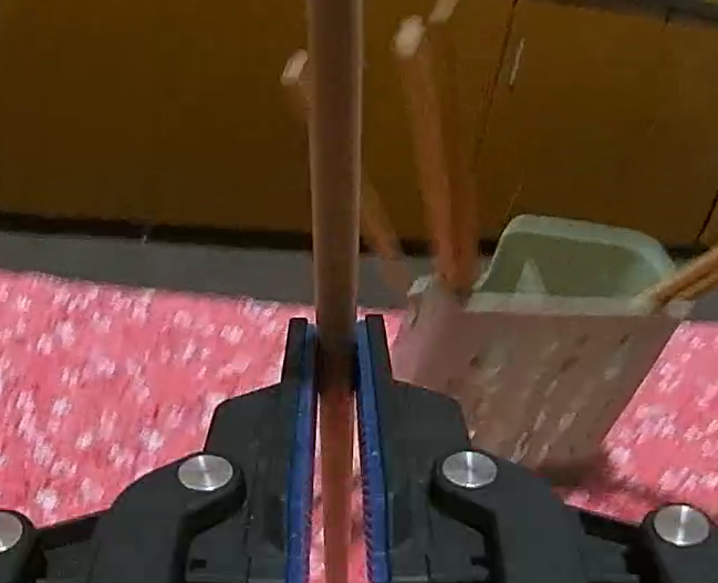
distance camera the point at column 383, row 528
7.6 centimeters
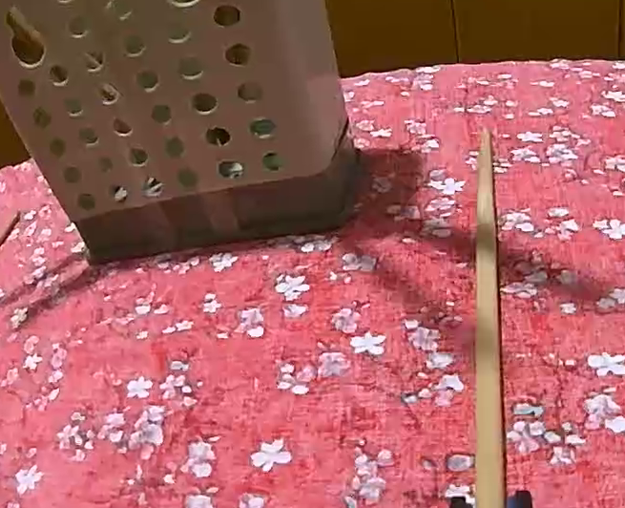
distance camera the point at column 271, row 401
16.4 centimeters
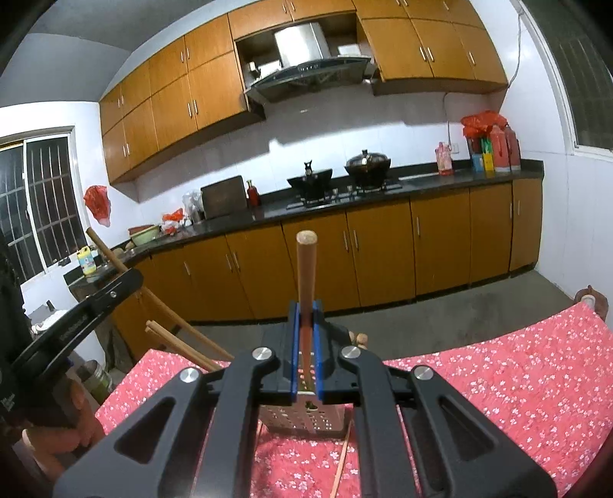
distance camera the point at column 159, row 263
159.8 centimeters
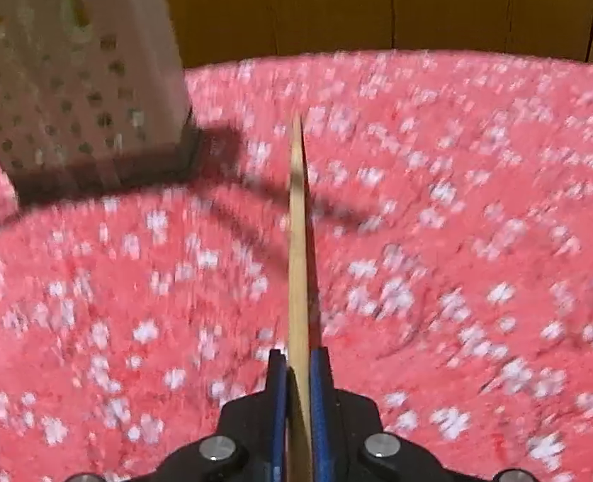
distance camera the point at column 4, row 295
19.0 centimeters
